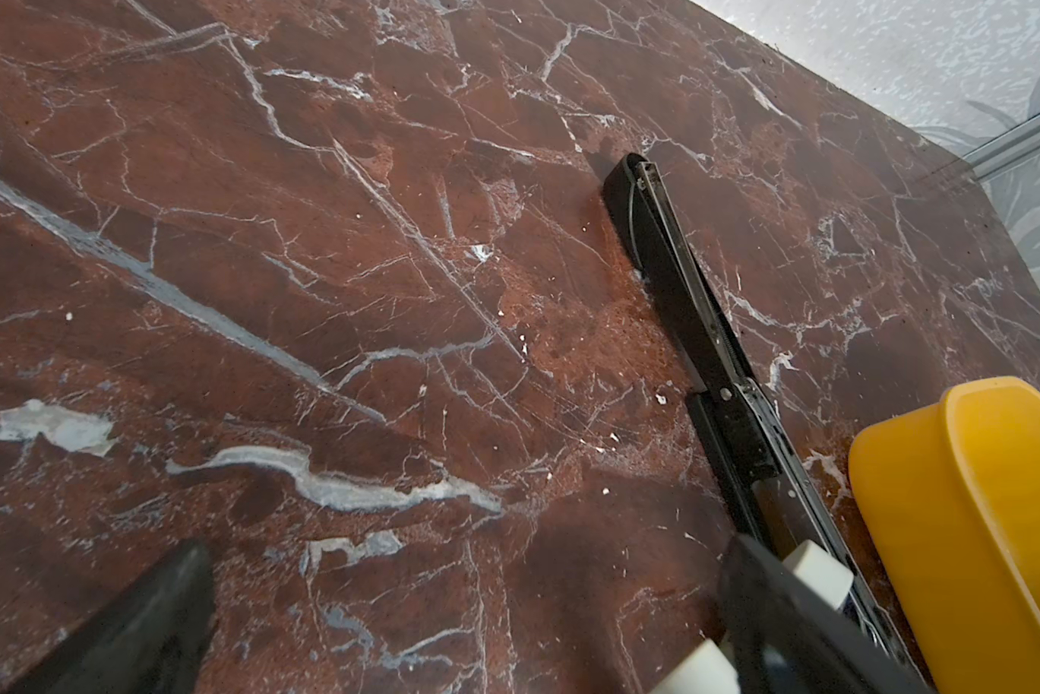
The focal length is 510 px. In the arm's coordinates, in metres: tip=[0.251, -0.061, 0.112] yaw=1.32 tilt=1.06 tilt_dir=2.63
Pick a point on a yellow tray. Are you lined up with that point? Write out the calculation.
Yellow tray: at (1002, 611)
Spot straight below the gripper: (331, 585)
Gap right in the image ≈ 0.304 m
Gap up in the image ≈ -0.012 m
Image right, in the arm's axes = (cos(yaw), sin(yaw)) = (cos(1.32), sin(1.32)) = (0.248, 0.969)
Image up, in the arm's axes = (-sin(yaw), cos(yaw)) = (-0.969, 0.248)
Move = gap right × image right + gap up × image up = 0.304 × (0.248, 0.969) + (-0.012) × (-0.969, 0.248) = (0.087, 0.292) m
New position = tip + move = (0.251, -0.061) + (0.087, 0.292) = (0.338, 0.231) m
Length of the move = √(0.087² + 0.292²) = 0.305 m
Lined up (within 0.02 m)? 0.305 ≥ 0.02, so no
